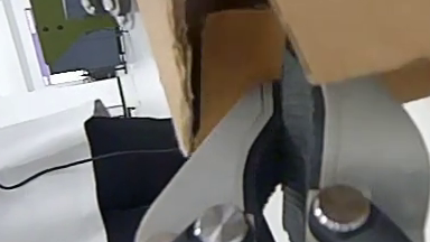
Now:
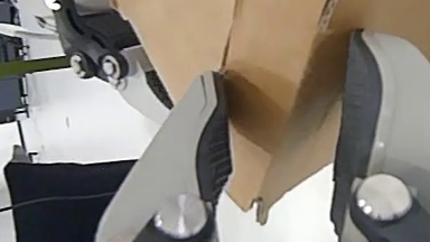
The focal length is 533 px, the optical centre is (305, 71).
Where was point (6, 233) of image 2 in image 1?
[88, 184]
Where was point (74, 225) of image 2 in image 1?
[151, 178]
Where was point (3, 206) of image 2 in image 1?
[84, 158]
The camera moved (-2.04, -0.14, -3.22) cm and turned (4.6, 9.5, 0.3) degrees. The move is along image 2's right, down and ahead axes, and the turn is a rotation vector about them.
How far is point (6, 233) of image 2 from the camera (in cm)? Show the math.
Match in image 1: (88, 184)
Lens distortion: too large to triangulate
Estimated depth: about 71.3 cm
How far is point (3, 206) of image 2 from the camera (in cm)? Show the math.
Match in image 1: (84, 158)
Lens distortion: too large to triangulate
Estimated depth: about 72.4 cm
